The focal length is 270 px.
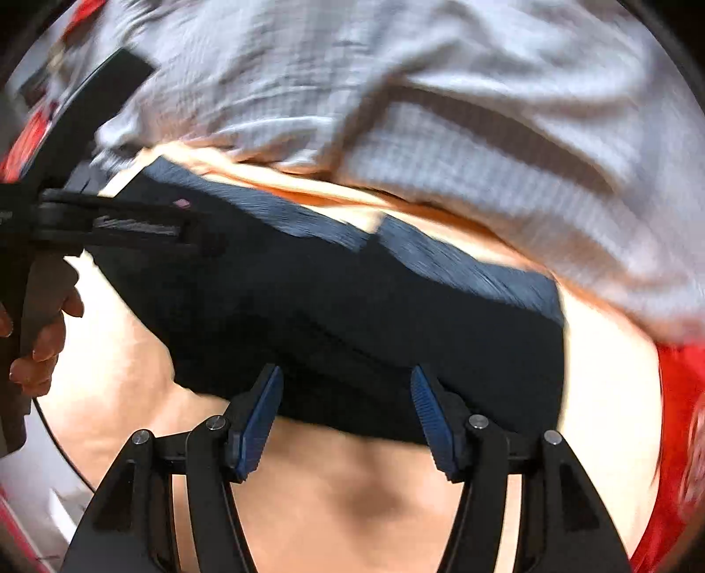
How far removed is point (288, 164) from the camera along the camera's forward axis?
12.23 inches

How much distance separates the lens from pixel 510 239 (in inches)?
10.23

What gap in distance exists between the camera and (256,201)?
295 mm

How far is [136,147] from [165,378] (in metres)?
0.49

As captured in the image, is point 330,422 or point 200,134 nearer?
point 330,422

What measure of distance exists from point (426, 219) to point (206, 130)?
33.7 centimetres

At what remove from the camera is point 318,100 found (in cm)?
24.5

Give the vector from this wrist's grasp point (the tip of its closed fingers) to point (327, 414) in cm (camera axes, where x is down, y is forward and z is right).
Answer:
(5.1, 6.6, -1.6)

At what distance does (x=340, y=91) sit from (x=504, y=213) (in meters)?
0.22

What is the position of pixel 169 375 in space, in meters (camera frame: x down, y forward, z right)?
(0.069, 0.206, -0.163)

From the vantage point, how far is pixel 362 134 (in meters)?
0.25

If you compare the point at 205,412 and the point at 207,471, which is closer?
the point at 207,471

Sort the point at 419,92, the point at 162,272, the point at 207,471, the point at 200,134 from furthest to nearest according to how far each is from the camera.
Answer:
the point at 200,134 > the point at 162,272 > the point at 419,92 > the point at 207,471

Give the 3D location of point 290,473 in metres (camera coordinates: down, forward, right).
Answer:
(0.130, 0.172, -0.043)

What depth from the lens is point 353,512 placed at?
154 millimetres

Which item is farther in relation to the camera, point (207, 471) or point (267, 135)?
point (267, 135)

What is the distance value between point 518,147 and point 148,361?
402 millimetres

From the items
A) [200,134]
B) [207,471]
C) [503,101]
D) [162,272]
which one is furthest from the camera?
[200,134]

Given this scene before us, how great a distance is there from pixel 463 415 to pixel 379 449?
0.416 ft

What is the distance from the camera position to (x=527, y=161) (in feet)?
0.62

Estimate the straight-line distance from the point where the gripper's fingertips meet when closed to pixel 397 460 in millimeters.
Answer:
104

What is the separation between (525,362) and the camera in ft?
0.67

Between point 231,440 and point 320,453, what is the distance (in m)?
0.14

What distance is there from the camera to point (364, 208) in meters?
0.31

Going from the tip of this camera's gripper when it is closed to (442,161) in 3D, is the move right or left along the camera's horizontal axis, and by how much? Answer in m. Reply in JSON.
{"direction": "right", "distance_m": 0.093}

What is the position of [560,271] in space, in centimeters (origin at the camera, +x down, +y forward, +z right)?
(-3.4, 24.5, 24.9)

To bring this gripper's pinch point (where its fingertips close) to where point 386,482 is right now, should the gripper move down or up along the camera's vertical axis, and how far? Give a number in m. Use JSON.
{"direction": "down", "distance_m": 0.099}
